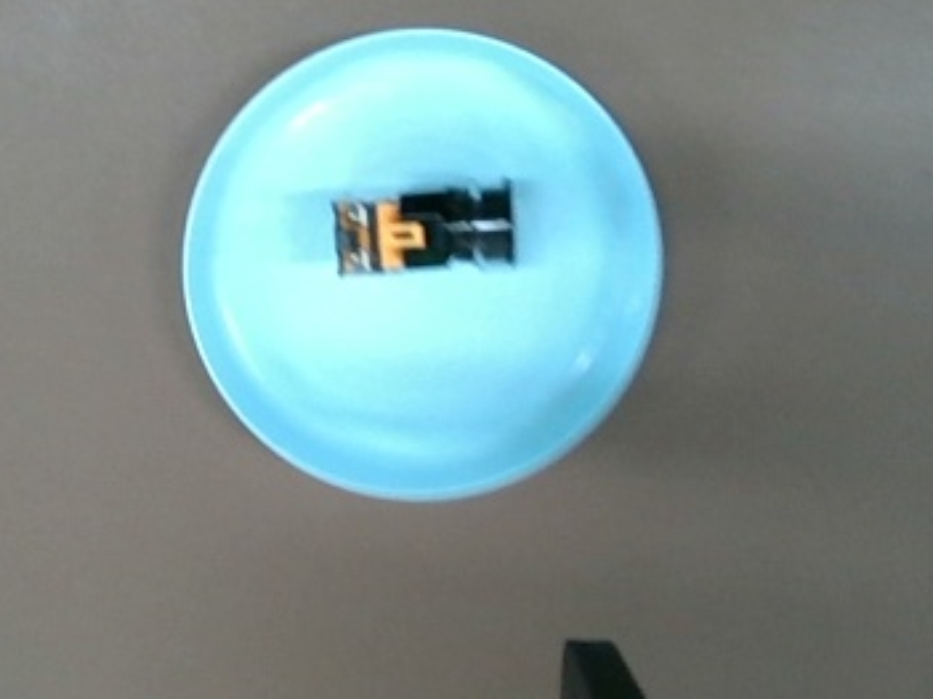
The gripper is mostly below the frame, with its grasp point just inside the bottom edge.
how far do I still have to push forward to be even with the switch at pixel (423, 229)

8.7 inches.

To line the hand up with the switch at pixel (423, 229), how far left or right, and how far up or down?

Right 1.9 inches and up 2.8 inches.

